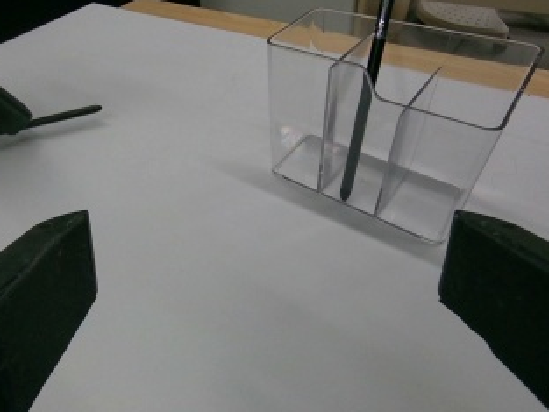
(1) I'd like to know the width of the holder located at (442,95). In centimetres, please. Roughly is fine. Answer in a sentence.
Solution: Side to side, the width of the holder located at (442,95) is about 12 centimetres.
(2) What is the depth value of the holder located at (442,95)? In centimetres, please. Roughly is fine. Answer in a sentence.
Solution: The holder located at (442,95) sits 23 centimetres from the camera.
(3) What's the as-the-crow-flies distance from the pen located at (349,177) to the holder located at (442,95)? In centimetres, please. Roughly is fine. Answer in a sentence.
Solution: The straight-line distance between the pen located at (349,177) and the holder located at (442,95) is 7 centimetres.
